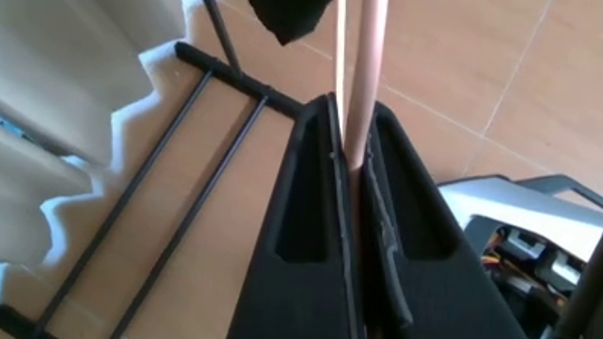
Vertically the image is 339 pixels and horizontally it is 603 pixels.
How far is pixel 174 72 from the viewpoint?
4.334 ft

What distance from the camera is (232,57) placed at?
1158 millimetres

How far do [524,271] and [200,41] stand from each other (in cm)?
97.4

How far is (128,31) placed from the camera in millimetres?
1177

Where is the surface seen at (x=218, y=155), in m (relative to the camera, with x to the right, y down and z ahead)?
(-0.209, -0.036, 1.248)

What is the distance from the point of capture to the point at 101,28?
100.3 centimetres

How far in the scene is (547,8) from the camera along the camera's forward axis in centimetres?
129.2

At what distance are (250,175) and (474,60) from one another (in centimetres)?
65.3

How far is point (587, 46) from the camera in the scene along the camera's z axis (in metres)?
1.25

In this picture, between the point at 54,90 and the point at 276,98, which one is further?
the point at 276,98

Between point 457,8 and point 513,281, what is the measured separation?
29.64 inches

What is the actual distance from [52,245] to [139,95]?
0.42 meters

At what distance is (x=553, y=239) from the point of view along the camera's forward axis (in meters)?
0.91

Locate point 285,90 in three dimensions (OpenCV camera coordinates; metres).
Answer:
(-0.041, -0.206, 1.274)

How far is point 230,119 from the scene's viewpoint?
127.3cm

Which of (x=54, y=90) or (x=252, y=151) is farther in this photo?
(x=252, y=151)

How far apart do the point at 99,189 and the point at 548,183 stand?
1030 mm

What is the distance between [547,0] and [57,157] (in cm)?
129.4

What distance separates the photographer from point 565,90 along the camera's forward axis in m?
1.23

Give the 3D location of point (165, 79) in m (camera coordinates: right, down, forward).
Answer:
(-0.366, -0.242, 1.316)
